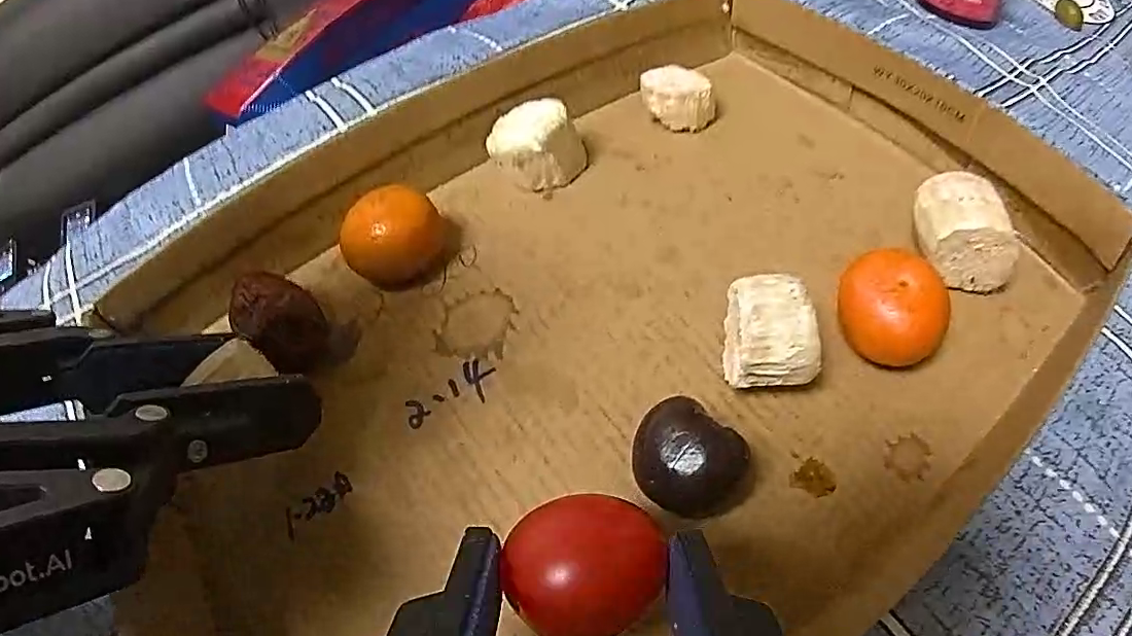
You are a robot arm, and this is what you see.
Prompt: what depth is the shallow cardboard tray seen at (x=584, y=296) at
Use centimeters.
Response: 18.8 centimeters.

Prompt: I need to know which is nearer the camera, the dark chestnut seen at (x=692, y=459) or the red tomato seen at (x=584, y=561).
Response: The red tomato.

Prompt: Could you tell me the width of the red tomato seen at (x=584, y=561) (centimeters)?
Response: 3.1 centimeters.

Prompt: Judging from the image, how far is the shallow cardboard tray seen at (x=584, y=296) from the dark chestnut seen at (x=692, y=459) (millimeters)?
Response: 70 millimeters.

